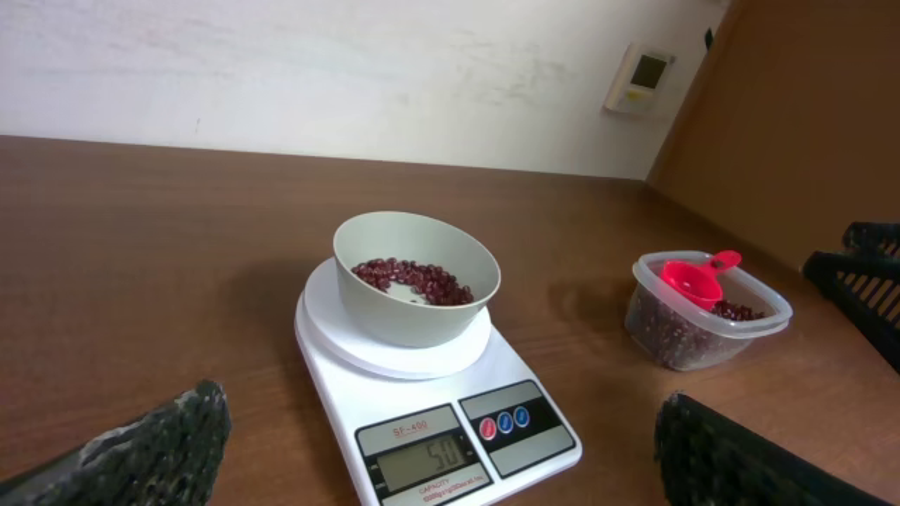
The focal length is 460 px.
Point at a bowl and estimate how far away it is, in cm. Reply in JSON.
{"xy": [408, 316], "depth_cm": 27.9}
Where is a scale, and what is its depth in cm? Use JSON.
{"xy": [338, 368], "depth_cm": 29.2}
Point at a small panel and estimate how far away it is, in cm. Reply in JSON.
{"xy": [643, 75], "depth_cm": 86.6}
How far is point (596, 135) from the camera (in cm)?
90.9
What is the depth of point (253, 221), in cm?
45.9
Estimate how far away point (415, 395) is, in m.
0.294
